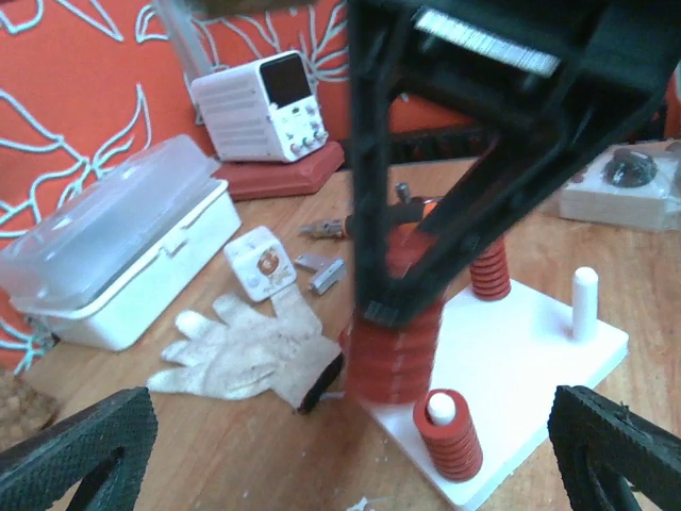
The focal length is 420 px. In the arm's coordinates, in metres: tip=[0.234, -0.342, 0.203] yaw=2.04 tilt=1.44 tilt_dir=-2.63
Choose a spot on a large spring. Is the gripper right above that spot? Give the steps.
Large spring: pixel (396, 357)
Spot straight below the gripper: below the picture
Error right in the picture ≈ 0.009 m
Error up in the picture ≈ 0.025 m
Picture right, in the arm's axes = (cos(yaw), sin(yaw)) = (cos(2.04), sin(2.04)) = (-0.452, 0.892)
Picture up, in the arm's axes = (-sin(yaw), cos(yaw)) = (-0.892, -0.452)
Move = error right · picture right + error up · picture up = 0.009 · (-0.452, 0.892) + 0.025 · (-0.892, -0.452) = (-0.026, -0.003) m
New position = tip + move = (0.234, -0.342) + (-0.026, -0.003) = (0.208, -0.345) m
Length of the move = √((-0.026)² + (-0.003)²) = 0.026 m
Lined up (within 0.02 m)? 0.026 ≥ 0.02, so no
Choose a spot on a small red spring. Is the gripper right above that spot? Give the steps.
Small red spring: pixel (447, 431)
Spot straight below the gripper: below the picture
Error right in the picture ≈ 0.011 m
Error up in the picture ≈ 0.064 m
Picture right, in the arm's axes = (cos(yaw), sin(yaw)) = (cos(2.04), sin(2.04)) = (-0.452, 0.892)
Picture up, in the arm's axes = (-sin(yaw), cos(yaw)) = (-0.892, -0.452)
Move = error right · picture right + error up · picture up = 0.011 · (-0.452, 0.892) + 0.064 · (-0.892, -0.452) = (-0.062, -0.019) m
New position = tip + move = (0.234, -0.342) + (-0.062, -0.019) = (0.172, -0.361) m
Length of the move = √((-0.062)² + (-0.019)²) = 0.065 m
Lined up (within 0.02 m)? 0.065 ≥ 0.02, so no
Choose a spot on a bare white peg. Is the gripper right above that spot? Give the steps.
Bare white peg: pixel (585, 299)
Spot straight below the gripper: below the picture
Error right in the picture ≈ 0.110 m
Error up in the picture ≈ 0.137 m
Picture right, in the arm's axes = (cos(yaw), sin(yaw)) = (cos(2.04), sin(2.04)) = (-0.452, 0.892)
Picture up, in the arm's axes = (-sin(yaw), cos(yaw)) = (-0.892, -0.452)
Move = error right · picture right + error up · picture up = 0.110 · (-0.452, 0.892) + 0.137 · (-0.892, -0.452) = (-0.172, 0.036) m
New position = tip + move = (0.234, -0.342) + (-0.172, 0.036) = (0.062, -0.306) m
Length of the move = √((-0.172)² + 0.036²) = 0.176 m
Lined up (within 0.02 m)? 0.176 ≥ 0.02, so no
